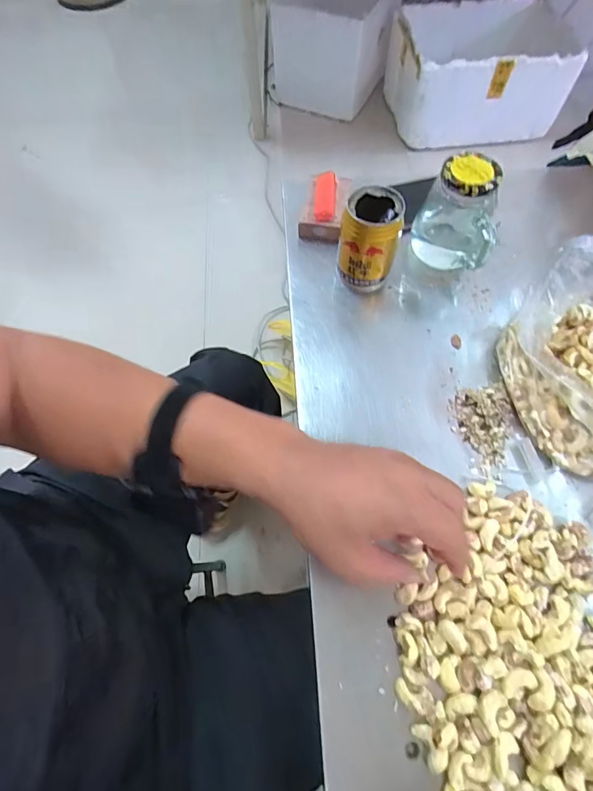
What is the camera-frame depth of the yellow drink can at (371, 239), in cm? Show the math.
Edge pixels: (377, 186), (362, 292)
Physical size across the line of sight ~ 11.7 cm
Size in the image = sqrt((377 - 362)**2 + (292 - 186)**2) = 107 px
Focal length ~ 410 px
Depth = focal length * physical size / size in the image = 410 * 11.7 / 107 = 44.8 cm
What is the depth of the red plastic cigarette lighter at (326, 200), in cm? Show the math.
Edge pixels: (326, 172), (323, 223)
Physical size across the line of sight ~ 6.2 cm
Size in the image = sqrt((326 - 323)**2 + (223 - 172)**2) = 51 px
Depth = focal length * physical size / size in the image = 410 * 6.2 / 51 = 49.8 cm
